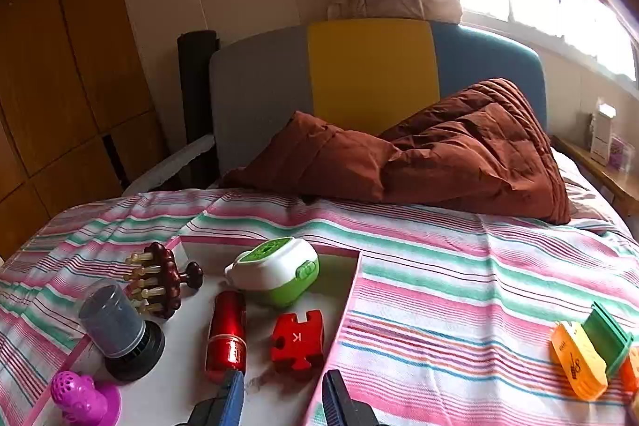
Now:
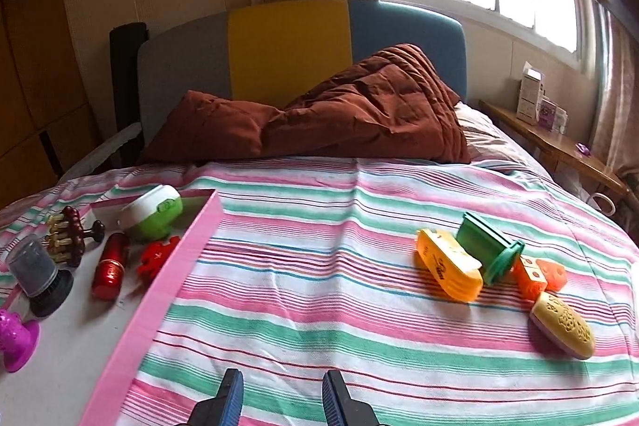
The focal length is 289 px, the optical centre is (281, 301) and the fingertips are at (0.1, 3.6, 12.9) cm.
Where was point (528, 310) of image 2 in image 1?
[627, 404]
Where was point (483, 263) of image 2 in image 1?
[607, 363]
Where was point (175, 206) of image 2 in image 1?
[315, 270]
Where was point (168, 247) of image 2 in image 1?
[308, 327]
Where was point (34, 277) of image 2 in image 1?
[115, 337]
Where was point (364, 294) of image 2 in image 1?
[516, 398]
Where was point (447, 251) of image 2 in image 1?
[583, 351]
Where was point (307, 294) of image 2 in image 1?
[466, 398]
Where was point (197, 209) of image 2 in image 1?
[342, 275]
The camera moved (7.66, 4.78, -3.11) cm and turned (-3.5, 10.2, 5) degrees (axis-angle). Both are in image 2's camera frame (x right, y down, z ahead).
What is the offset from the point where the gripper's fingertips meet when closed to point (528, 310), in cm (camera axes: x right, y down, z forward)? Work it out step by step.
Same point in image 1: (627, 404)
Lens distortion: too large to triangulate
Depth by eye: about 17.6 cm
Right of the camera: about 20.8 cm
Down from the camera: about 0.8 cm
Offset = (right, down, depth) - fingertips = (20.8, 0.8, 17.6) - (0.1, 3.6, 12.9) = (20.7, -2.8, 4.7) cm
Between the fingers? no
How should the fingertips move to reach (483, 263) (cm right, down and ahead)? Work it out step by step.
Same point in image 1: (607, 363)
Lens distortion: too large to triangulate
Depth by eye: about 19.4 cm
Right of the camera: about 16.6 cm
Down from the camera: about -3.1 cm
Offset = (right, down, depth) - fingertips = (16.6, -3.1, 19.4) - (0.1, 3.6, 12.9) = (16.5, -6.7, 6.5) cm
Between the fingers? no
